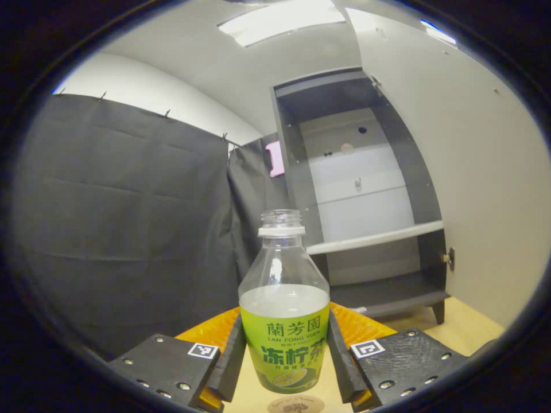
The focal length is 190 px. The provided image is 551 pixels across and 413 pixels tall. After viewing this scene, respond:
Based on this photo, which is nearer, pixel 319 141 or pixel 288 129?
pixel 288 129

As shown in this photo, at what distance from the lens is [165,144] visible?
36.31 inches

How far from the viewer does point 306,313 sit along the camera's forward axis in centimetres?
8.7

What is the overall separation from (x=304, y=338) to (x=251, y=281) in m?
0.054

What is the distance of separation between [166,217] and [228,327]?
0.920m

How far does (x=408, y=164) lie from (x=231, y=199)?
3.521 feet

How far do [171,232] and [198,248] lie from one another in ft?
0.618

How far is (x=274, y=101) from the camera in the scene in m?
0.508

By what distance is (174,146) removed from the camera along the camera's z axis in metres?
0.979

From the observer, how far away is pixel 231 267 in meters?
1.040

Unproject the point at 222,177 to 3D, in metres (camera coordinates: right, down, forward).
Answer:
(-0.383, -0.237, 1.269)

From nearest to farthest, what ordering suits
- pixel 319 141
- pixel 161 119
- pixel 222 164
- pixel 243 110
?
pixel 319 141, pixel 161 119, pixel 222 164, pixel 243 110

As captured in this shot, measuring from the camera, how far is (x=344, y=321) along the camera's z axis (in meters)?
0.095

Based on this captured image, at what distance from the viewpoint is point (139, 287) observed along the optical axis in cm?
59.9

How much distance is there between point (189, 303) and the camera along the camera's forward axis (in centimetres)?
76.9

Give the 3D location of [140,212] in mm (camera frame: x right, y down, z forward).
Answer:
(-661, 30, 721)

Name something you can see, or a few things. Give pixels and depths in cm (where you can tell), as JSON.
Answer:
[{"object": "coaster", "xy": [295, 405]}, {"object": "wooden table", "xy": [465, 330]}, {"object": "lemon tea bottle", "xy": [284, 310], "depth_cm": 8.8}, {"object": "cabinet", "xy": [368, 189], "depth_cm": 59.6}]

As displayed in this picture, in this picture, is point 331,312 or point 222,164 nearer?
point 331,312
